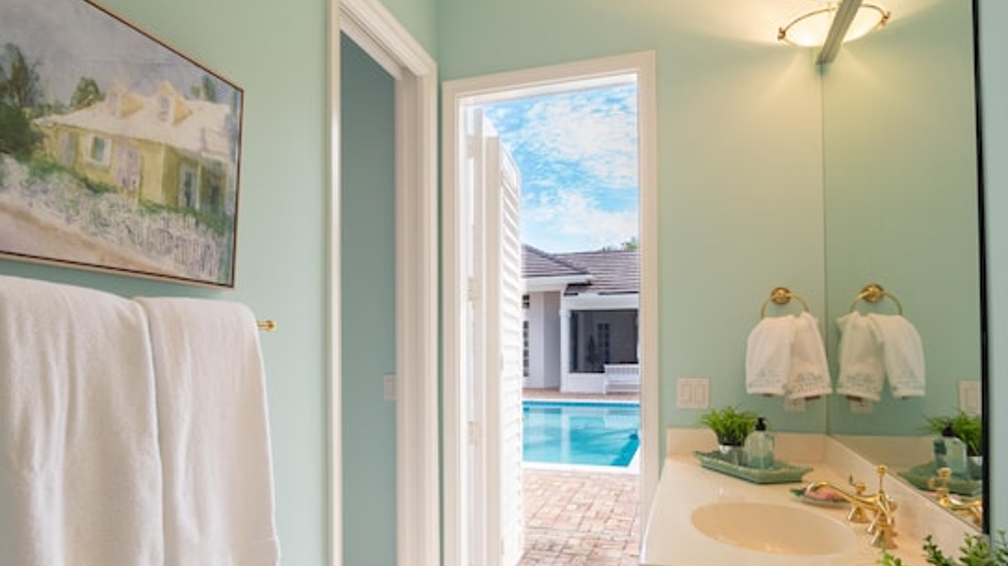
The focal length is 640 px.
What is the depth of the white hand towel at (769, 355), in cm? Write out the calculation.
Endpoints: (771, 316), (765, 396)
Actual size ≈ 25.0 cm
Apparent size = √((771 − 765)² + (396 − 316)²) = 80 px
Distance from the camera = focal length × actual size / apparent size = 640 × 25.0 / 80 = 200.0 cm
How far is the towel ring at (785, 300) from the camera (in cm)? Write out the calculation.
Endpoints: (759, 312), (809, 307)
Actual size ≈ 17.0 cm
Apparent size = √((809 − 759)² + (312 − 307)²) = 50 px
Distance from the camera = focal length × actual size / apparent size = 640 × 17.0 / 50 = 217.6 cm
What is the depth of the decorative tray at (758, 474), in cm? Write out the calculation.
Endpoints: (694, 454), (809, 472)
Actual size ≈ 33.6 cm
Apparent size = √((809 − 694)² + (472 − 454)²) = 116 px
Distance from the camera = focal length × actual size / apparent size = 640 × 33.6 / 116 = 185.4 cm
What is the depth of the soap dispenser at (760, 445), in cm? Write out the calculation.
Endpoints: (758, 416), (760, 469)
Actual size ≈ 15.7 cm
Apparent size = √((760 − 758)² + (469 − 416)²) = 53 px
Distance from the camera = focal length × actual size / apparent size = 640 × 15.7 / 53 = 189.6 cm
